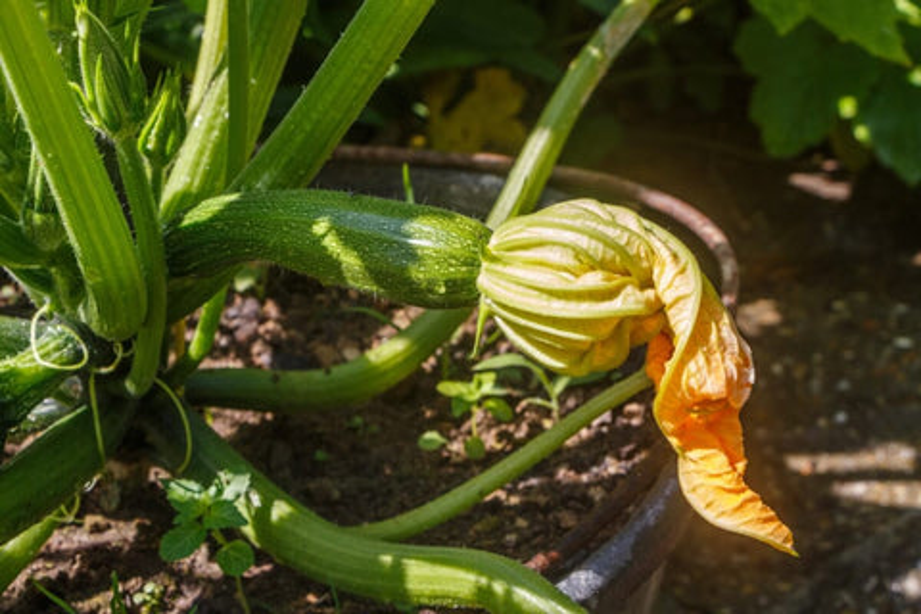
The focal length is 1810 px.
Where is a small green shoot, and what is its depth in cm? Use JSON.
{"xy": [471, 405], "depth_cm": 85.5}
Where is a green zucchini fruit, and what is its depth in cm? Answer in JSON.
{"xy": [334, 244], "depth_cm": 70.4}
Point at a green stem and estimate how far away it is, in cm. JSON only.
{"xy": [501, 469], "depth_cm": 75.6}
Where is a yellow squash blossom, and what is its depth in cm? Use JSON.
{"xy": [620, 307], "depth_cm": 64.7}
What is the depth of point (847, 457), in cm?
107.9
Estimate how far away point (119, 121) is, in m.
0.669
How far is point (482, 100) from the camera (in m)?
1.162
